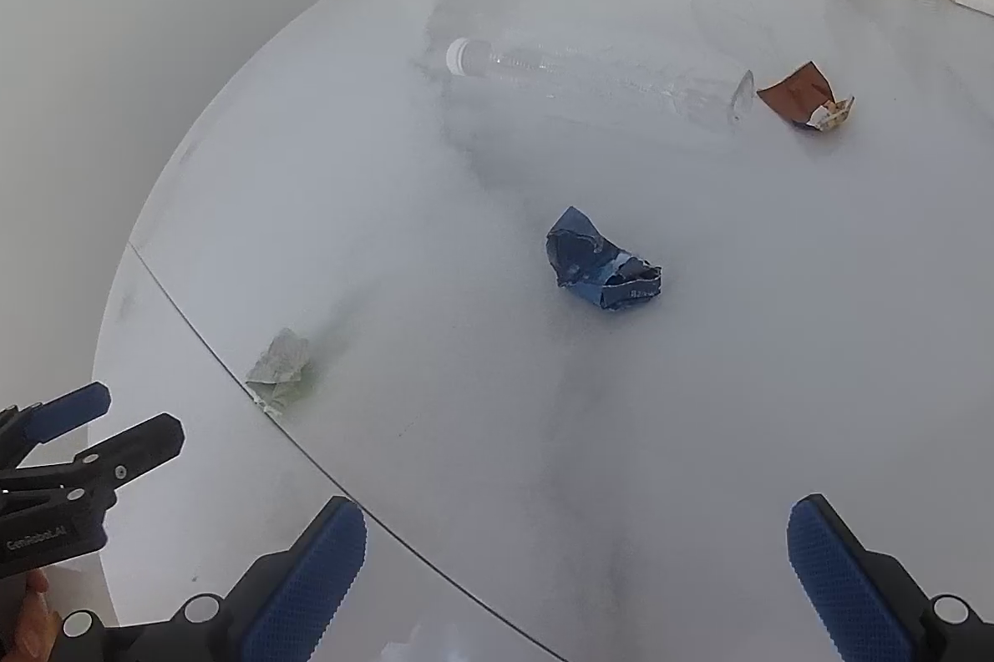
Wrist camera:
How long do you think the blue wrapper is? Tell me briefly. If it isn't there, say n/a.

It measures roughly 61 mm.

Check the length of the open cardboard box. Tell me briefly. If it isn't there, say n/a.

n/a

